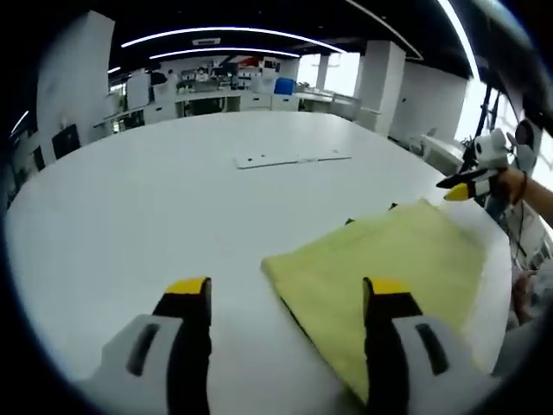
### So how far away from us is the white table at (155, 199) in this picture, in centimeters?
24.1 centimeters

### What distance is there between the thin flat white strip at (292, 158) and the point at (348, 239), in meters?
0.238 meters

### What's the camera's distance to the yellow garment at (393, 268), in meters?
0.183 meters

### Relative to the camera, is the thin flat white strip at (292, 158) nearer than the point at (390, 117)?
yes

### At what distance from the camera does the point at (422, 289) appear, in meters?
0.159 meters

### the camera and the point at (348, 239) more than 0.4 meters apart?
no

